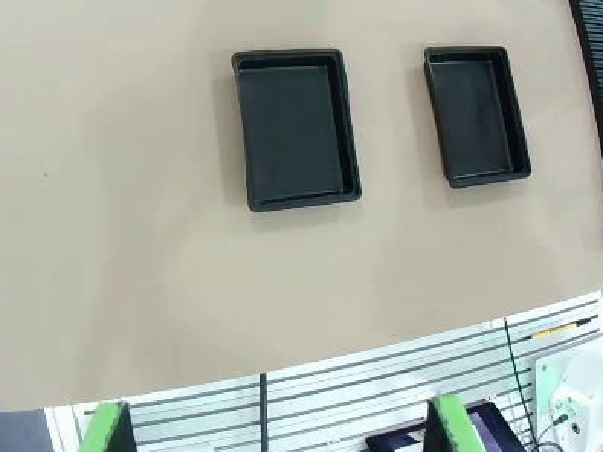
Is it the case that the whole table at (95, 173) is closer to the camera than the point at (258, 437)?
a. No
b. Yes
b. Yes

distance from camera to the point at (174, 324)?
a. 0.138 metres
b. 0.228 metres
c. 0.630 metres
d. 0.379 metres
c. 0.630 metres

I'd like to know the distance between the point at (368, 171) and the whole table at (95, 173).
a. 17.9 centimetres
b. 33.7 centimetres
b. 33.7 centimetres

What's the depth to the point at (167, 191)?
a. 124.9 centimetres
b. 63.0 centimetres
b. 63.0 centimetres

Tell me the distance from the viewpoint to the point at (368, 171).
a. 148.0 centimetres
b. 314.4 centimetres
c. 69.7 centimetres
c. 69.7 centimetres

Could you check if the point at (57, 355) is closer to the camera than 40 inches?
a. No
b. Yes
b. Yes

